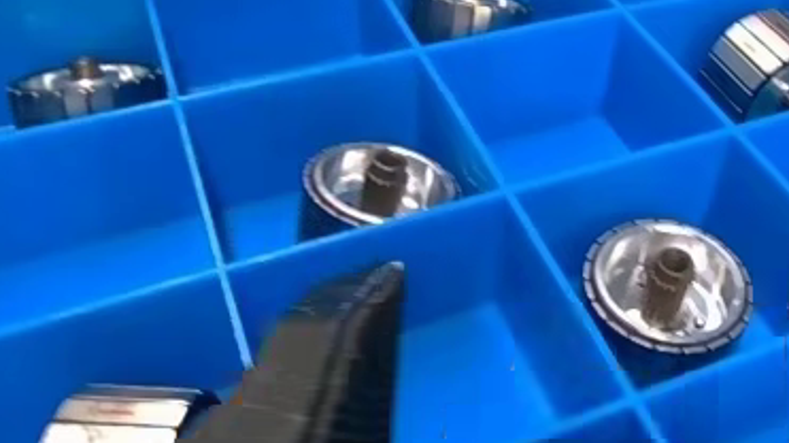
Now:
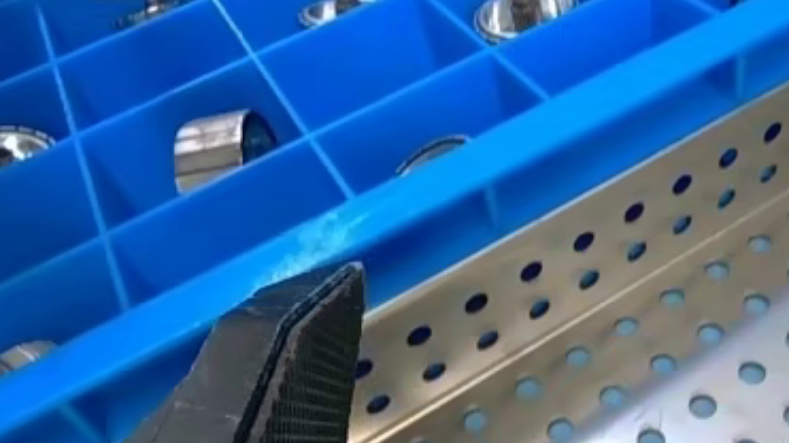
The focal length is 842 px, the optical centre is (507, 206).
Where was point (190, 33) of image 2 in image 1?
[126, 154]
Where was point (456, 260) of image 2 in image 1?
out of view
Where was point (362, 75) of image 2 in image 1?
hidden
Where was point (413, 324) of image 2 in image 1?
out of view
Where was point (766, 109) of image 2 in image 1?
out of view
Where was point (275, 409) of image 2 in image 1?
on the gripper
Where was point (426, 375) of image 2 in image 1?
out of view
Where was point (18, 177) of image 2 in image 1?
out of view
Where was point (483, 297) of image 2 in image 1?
out of view
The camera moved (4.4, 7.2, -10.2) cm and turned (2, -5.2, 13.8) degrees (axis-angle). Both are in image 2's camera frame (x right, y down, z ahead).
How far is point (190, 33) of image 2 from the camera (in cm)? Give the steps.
In image 1: (126, 154)
Lens distortion: small
With the camera's turn undone = (126, 154) rotated by (-2, 5.2, -13.8) degrees = (216, 265)
Shift in y = 265 − 33 = 232 px
Pixels from centre = 265 − 206 = 59 px
Depth = (focal length × move down − pixels from centre × move ahead) / shift = (842 × 7.2 − 59 × (-10.2)) / 232 = (6062.4 − (-601.8)) / 232 = 6664.2 / 232 = 28.7 cm
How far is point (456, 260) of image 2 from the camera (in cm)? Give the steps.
In image 1: out of view, so can't triangulate
Estimated depth ≈ 18.4 cm
